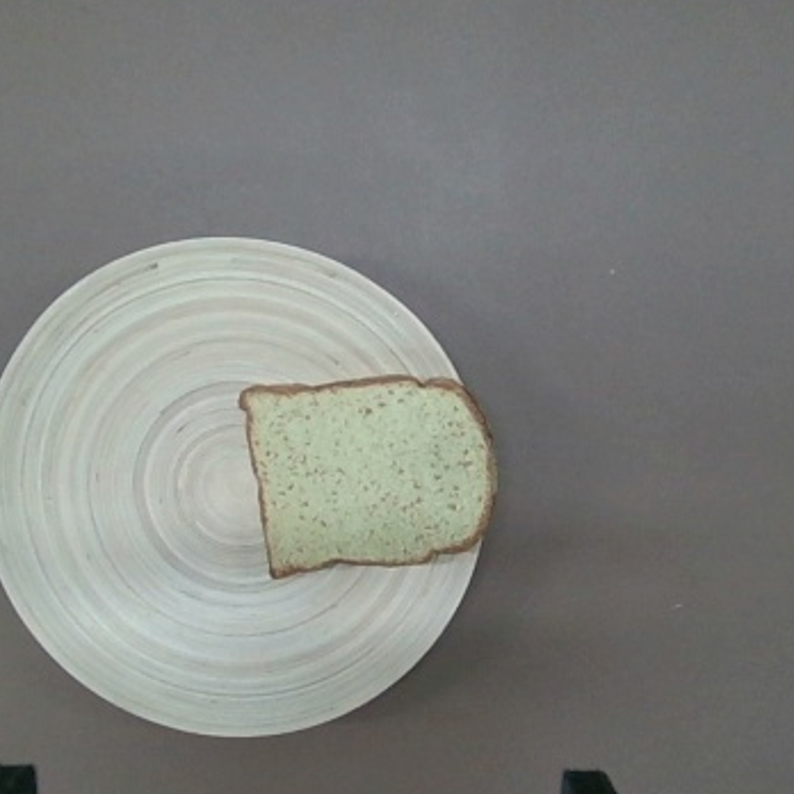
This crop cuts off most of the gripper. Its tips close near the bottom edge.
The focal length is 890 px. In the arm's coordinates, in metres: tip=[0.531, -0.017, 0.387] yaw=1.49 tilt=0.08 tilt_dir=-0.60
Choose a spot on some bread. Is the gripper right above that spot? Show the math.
Bread: pixel (375, 466)
Spot straight below the gripper: (365, 465)
Offset right in the picture ≈ 0.006 m
Offset up in the picture ≈ -0.001 m
Picture right, in the arm's axes = (cos(yaw), sin(yaw)) = (cos(1.49), sin(1.49)) = (0.081, 0.997)
Picture up, in the arm's axes = (-sin(yaw), cos(yaw)) = (-0.997, 0.081)
Move = offset right × picture right + offset up × picture up = 0.006 × (0.081, 0.997) + (-0.001) × (-0.997, 0.081) = (0.001, 0.006) m
Target = tip + move = (0.531, -0.017) + (0.001, 0.006) = (0.532, -0.011) m
Distance to move = √(0.001² + 0.006²) = 0.006 m
Lined up (within 0.02 m)? 0.006 < 0.02, so yes
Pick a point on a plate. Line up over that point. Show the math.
Plate: pixel (119, 509)
Spot straight below the gripper: (365, 465)
Offset right in the picture ≈ -0.154 m
Offset up in the picture ≈ -0.032 m
Picture right, in the arm's axes = (cos(yaw), sin(yaw)) = (cos(1.49), sin(1.49)) = (0.081, 0.997)
Picture up, in the arm's axes = (-sin(yaw), cos(yaw)) = (-0.997, 0.081)
Move = offset right × picture right + offset up × picture up = -0.154 × (0.081, 0.997) + (-0.032) × (-0.997, 0.081) = (0.019, -0.156) m
Target = tip + move = (0.531, -0.017) + (0.019, -0.156) = (0.550, -0.173) m
Distance to move = √(0.019² + (-0.156)²) = 0.157 m
Lined up before the move (within 0.02 m)? 0.157 ≥ 0.02, so no
